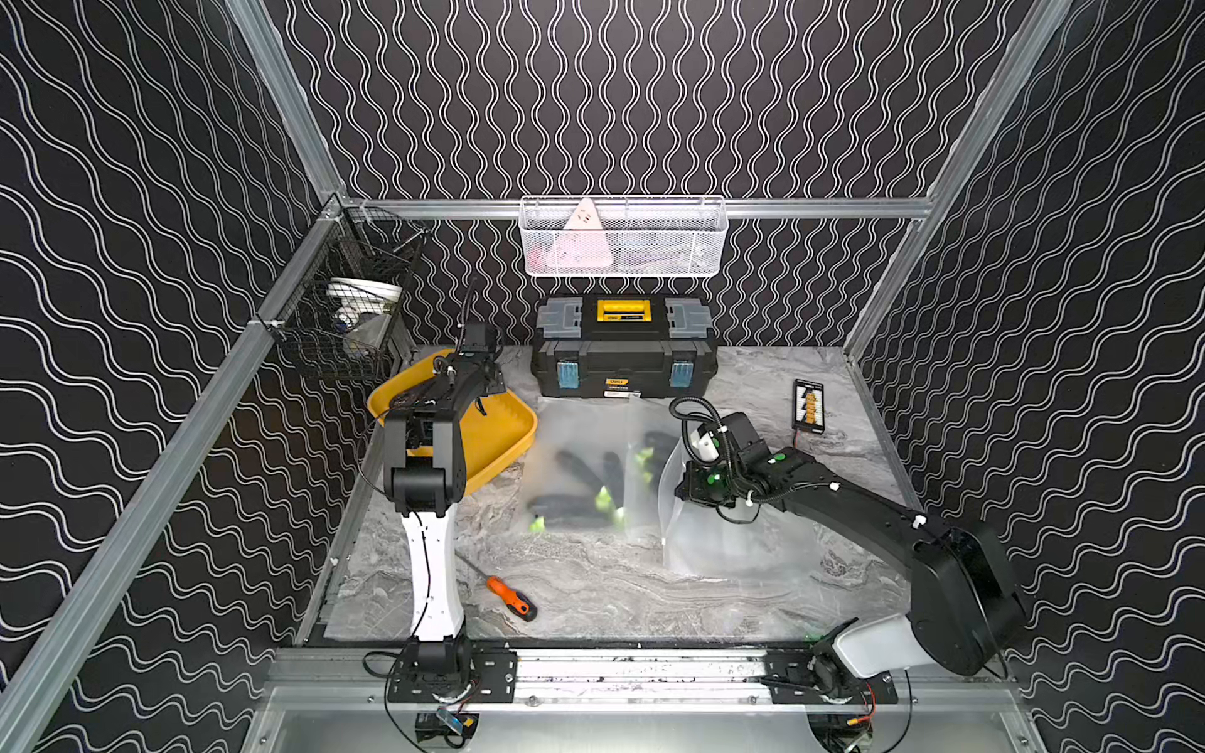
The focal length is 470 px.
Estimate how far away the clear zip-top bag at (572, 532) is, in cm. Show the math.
Actual size ≈ 20.3 cm
Edges: (519, 529), (624, 536)
Apparent size = √((624 - 519)² + (536 - 529)²) = 105 px
Distance = focal length × actual size / apparent size = 470 × 20.3 / 105 = 90.9 cm
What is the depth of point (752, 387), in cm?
115.6
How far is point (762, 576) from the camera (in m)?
0.87
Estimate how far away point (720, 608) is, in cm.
83.3
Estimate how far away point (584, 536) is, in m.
0.91
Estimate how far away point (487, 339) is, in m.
0.89
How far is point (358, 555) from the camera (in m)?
0.90
